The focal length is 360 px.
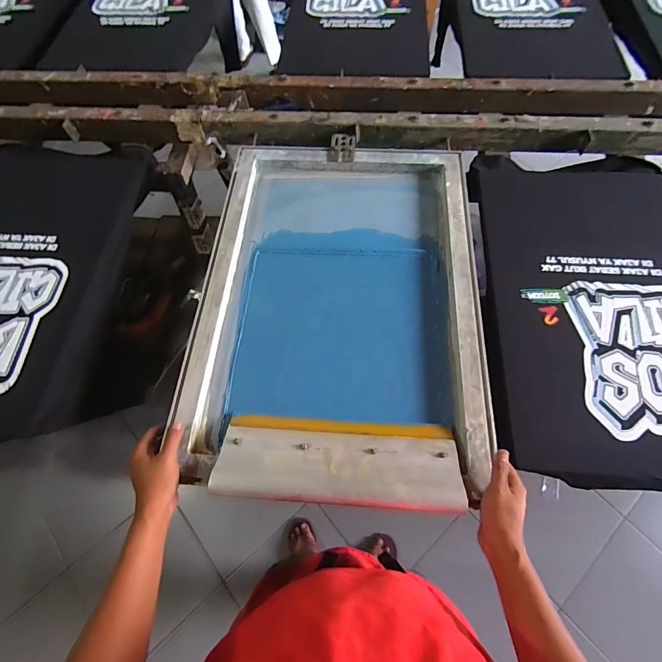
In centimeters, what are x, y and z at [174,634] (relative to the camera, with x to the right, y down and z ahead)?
(-48.4, 94.0, 110.7)

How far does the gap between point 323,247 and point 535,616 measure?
1.984ft

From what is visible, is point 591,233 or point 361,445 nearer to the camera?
point 361,445

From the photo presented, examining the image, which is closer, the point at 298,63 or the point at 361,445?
the point at 361,445

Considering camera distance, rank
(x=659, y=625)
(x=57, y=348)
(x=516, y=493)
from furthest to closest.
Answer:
(x=659, y=625), (x=57, y=348), (x=516, y=493)

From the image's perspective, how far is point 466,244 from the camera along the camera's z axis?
2.134 feet

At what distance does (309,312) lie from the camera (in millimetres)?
628

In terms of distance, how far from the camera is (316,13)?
3.375 feet

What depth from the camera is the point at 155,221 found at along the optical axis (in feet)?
5.106

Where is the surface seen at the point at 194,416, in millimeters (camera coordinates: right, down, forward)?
(-207, 129, 540)

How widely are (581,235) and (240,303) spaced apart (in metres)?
0.674

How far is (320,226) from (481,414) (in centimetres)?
44.9

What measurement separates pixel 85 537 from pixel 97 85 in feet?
5.522

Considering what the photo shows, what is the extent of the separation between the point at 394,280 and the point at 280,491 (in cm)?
39.1

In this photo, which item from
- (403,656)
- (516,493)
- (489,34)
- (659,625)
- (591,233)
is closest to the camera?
(403,656)

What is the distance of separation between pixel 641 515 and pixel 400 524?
843 millimetres

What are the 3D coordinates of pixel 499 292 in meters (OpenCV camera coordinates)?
(0.301, -0.069, 0.639)

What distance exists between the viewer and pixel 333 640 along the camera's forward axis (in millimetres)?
296

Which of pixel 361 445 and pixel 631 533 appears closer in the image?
pixel 361 445

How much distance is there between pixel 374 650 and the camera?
29.2 cm

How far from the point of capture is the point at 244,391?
1.884 ft

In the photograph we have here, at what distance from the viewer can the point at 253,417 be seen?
21.46 inches

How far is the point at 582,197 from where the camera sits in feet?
2.513
